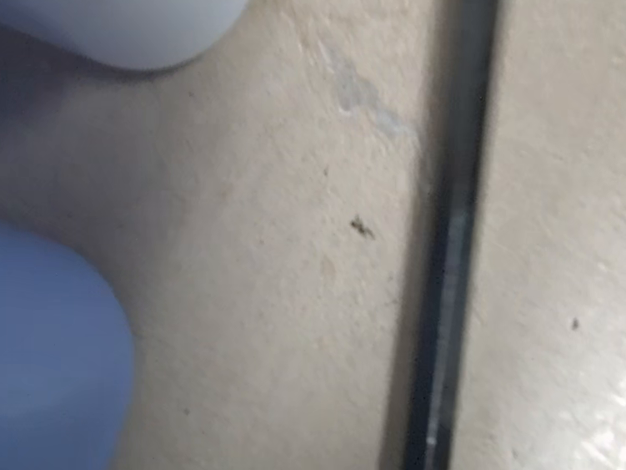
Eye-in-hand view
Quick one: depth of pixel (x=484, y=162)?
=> 9cm from the camera.
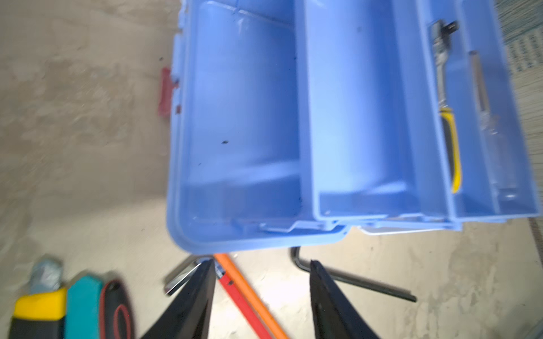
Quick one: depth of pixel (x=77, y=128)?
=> 18cm from the camera.
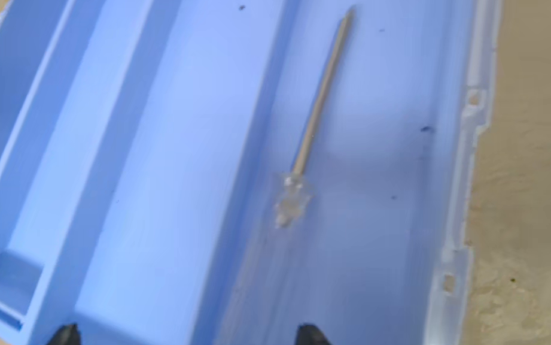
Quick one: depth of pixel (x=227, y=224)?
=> 14cm from the camera.
